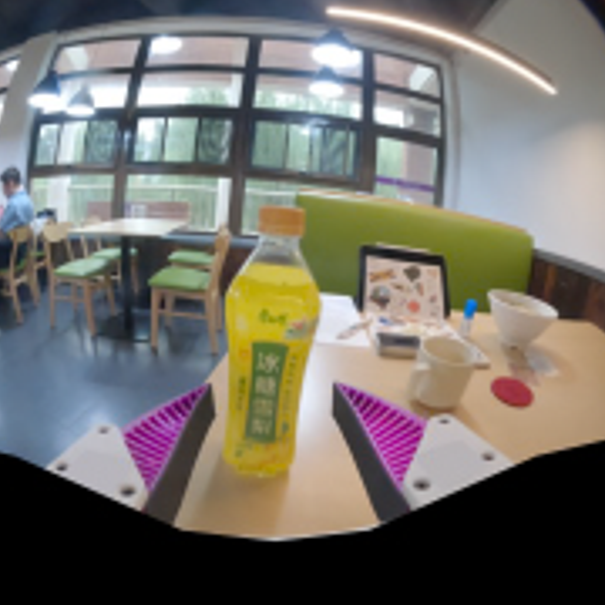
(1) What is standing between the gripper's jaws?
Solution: A bottle of yellow drink
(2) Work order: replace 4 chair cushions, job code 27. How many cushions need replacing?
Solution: The work order calls for 4 cushions to be replaced.
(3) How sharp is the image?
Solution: Slightly blurry and low resolution
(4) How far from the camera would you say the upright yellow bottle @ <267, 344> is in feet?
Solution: approx. 0.6 feet
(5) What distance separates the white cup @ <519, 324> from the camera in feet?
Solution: approx. 1.6 feet
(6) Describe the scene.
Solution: A gripper with purple ridged fingers is positioned around a yellow drink bottle on a light wooden table. A mug, a bowl, a red disc and a tablet or laptop covered in stickers are also on the table. Behind it are a green bench, wooden chairs with green seats, large windows and a seated person at the left.
